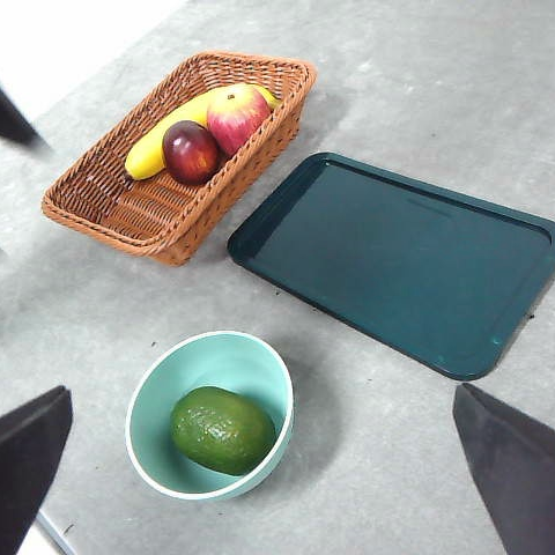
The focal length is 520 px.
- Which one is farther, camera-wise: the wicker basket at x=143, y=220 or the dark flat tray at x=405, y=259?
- the wicker basket
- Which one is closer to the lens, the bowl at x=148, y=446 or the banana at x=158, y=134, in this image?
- the bowl
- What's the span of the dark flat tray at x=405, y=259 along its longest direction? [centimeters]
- 26.9 centimeters
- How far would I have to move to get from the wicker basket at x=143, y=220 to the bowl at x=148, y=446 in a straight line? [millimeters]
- 278 millimeters
